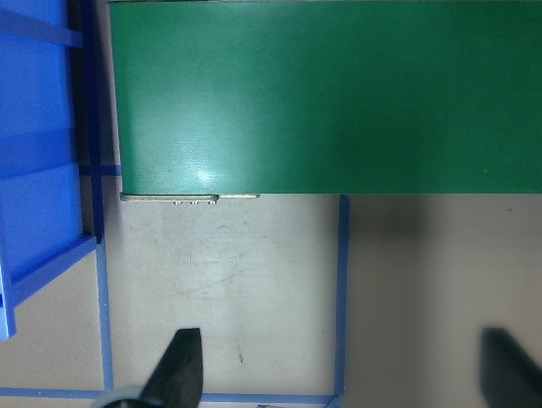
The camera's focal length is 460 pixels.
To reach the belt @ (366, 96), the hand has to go right.
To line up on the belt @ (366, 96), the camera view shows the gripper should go up.
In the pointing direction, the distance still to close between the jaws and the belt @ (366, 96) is 21 cm.
